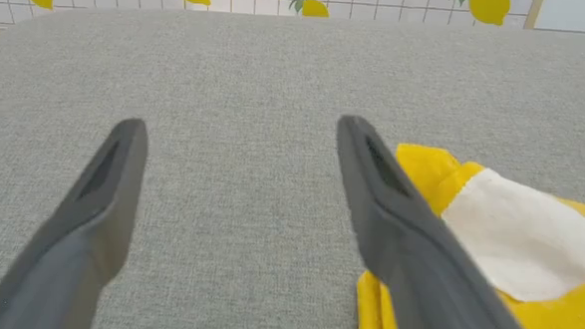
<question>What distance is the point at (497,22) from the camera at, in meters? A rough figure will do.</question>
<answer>0.98 m</answer>
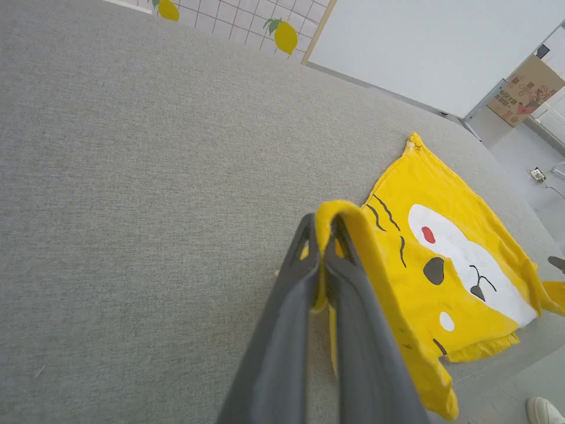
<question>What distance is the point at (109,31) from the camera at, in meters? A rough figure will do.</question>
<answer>0.31 m</answer>
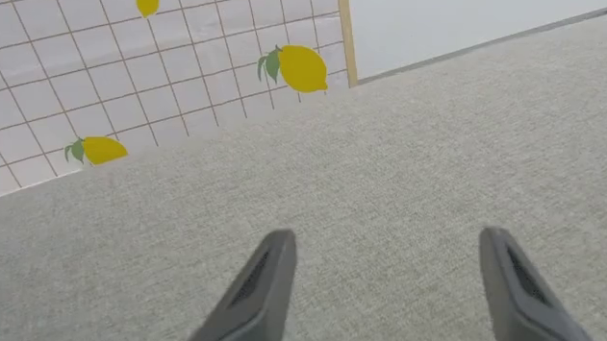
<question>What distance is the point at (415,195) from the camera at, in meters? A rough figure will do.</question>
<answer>0.18 m</answer>
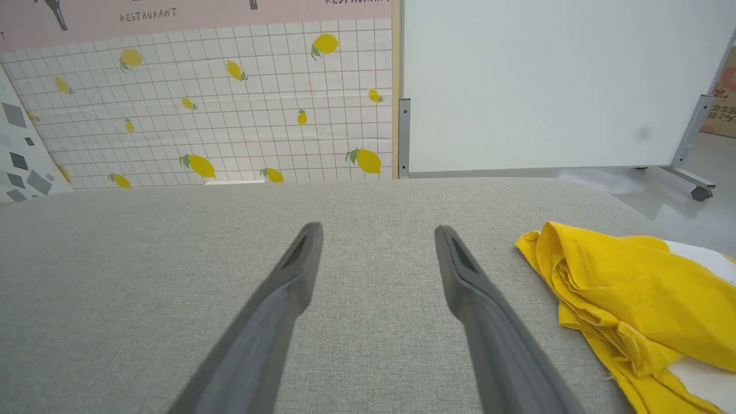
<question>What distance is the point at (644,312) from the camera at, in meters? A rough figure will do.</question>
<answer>0.19 m</answer>
